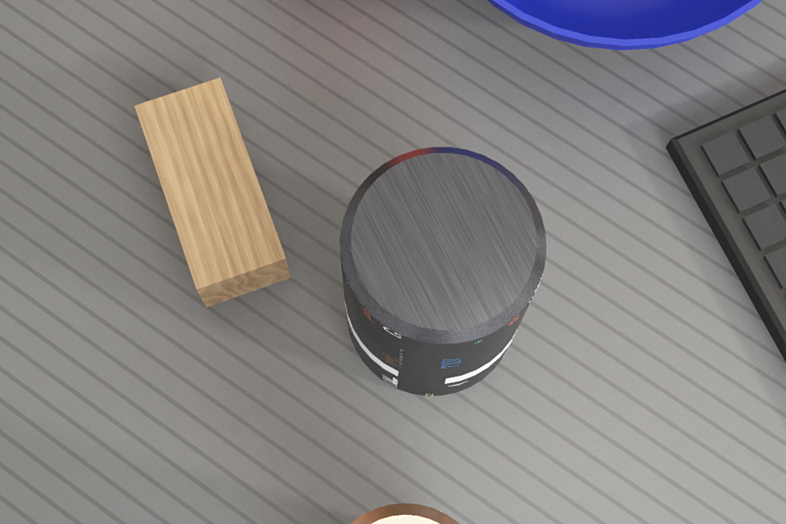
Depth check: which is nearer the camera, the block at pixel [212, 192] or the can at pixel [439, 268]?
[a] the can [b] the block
a
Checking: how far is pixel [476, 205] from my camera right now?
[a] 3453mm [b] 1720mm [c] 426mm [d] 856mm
c
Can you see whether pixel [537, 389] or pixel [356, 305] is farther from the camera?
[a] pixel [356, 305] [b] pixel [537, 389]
b
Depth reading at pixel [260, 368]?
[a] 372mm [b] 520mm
b
